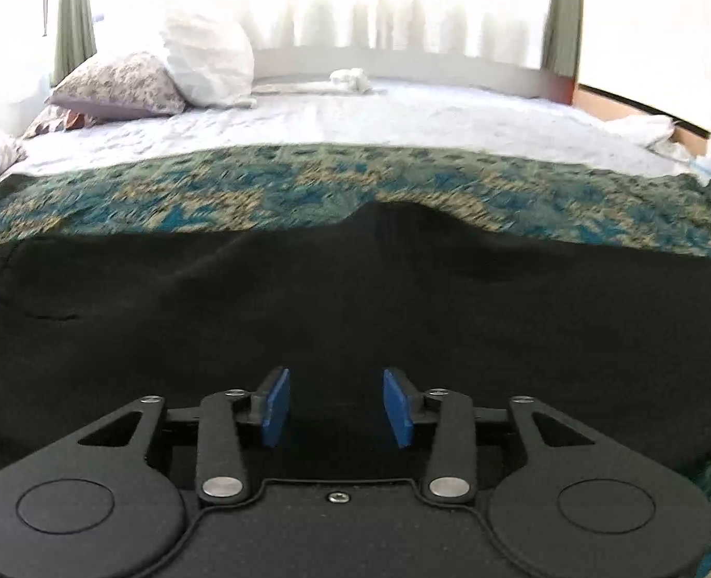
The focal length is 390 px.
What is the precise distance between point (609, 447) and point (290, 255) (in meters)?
0.235

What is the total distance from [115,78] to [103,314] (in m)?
0.967

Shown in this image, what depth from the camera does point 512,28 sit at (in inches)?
54.42

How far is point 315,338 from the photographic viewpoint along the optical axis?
20.9 cm

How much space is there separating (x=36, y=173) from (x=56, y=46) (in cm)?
109.3

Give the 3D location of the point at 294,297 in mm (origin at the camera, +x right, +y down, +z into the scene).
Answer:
(-37, 5, 234)

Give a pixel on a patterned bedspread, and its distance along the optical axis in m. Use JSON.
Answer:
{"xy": [236, 188], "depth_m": 0.413}

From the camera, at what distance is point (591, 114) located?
133.6cm

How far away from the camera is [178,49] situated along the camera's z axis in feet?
2.533

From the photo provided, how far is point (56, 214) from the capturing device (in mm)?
359

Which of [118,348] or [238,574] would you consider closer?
[238,574]

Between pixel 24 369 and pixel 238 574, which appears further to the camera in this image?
pixel 24 369

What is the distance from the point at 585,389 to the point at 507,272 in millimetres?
110

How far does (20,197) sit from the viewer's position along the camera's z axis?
415 mm

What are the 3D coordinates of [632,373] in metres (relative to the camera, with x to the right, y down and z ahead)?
(0.167, 0.051, 0.184)

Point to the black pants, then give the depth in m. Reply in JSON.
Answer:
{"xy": [340, 307], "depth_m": 0.231}

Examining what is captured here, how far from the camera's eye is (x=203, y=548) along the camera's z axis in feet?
0.144

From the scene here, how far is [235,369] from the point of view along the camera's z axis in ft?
0.603

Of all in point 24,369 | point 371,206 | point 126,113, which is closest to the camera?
point 24,369
